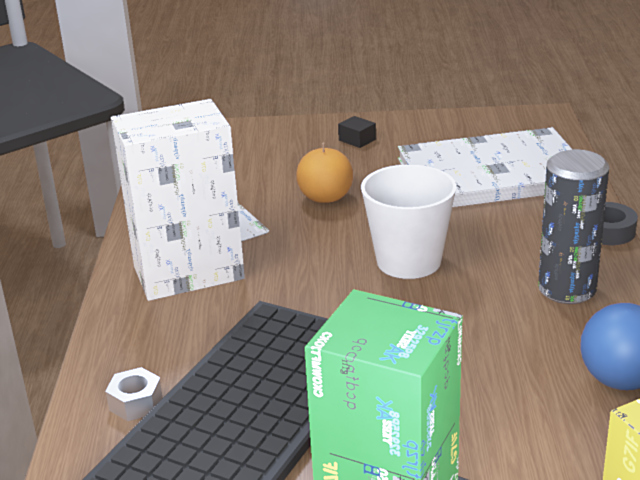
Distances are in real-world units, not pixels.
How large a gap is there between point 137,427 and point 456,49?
258.4 cm

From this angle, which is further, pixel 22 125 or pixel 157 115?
pixel 22 125

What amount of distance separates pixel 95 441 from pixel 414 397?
346 millimetres

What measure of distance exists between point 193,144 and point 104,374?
215 mm

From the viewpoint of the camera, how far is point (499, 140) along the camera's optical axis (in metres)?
1.250

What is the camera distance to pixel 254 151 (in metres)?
1.289

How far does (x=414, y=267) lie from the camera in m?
1.026

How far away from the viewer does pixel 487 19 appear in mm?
3479

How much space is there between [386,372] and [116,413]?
0.347m

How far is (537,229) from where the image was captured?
1.103 metres

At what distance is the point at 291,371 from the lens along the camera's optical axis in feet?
2.923

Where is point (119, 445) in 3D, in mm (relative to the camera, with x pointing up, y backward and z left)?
(-156, -826, 153)

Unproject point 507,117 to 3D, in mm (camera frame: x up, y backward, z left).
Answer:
(151, -1340, -232)

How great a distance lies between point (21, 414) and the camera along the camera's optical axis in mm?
1585

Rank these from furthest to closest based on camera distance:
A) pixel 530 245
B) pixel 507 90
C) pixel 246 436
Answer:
1. pixel 507 90
2. pixel 530 245
3. pixel 246 436

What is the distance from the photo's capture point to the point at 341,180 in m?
1.142

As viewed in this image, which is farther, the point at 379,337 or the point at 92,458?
the point at 92,458
